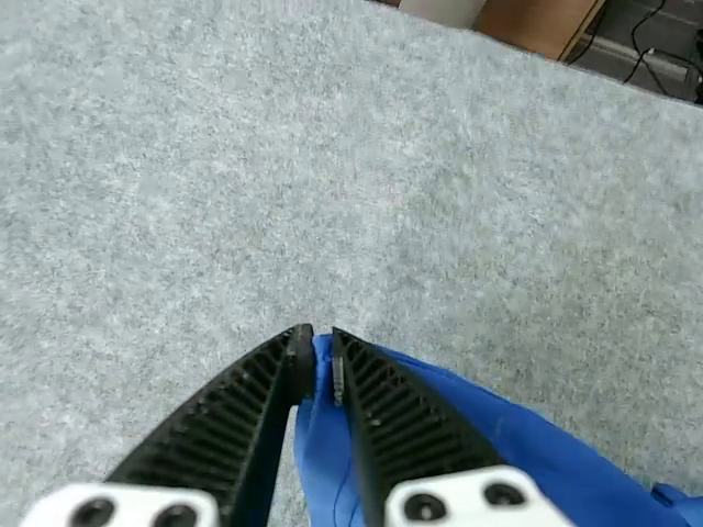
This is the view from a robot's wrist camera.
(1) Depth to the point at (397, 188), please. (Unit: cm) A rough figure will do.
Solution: 30 centimetres
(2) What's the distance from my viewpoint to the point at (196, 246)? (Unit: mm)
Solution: 296 millimetres
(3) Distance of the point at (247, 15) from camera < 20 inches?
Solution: yes
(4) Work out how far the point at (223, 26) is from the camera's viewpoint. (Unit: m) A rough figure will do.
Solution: 0.33 metres
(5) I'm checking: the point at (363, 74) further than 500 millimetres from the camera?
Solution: no
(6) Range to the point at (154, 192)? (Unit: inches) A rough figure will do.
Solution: 12 inches
